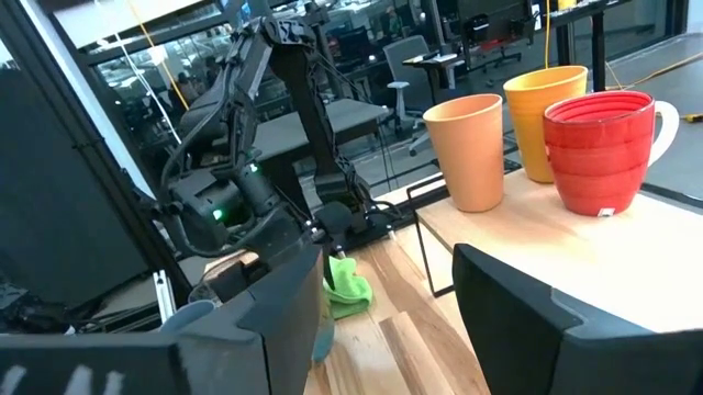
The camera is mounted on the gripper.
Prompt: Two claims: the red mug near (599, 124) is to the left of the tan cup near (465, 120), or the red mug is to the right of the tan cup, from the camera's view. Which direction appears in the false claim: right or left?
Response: left

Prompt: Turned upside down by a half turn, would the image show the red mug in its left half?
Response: yes

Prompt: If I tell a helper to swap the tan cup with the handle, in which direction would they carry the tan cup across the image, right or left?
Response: right

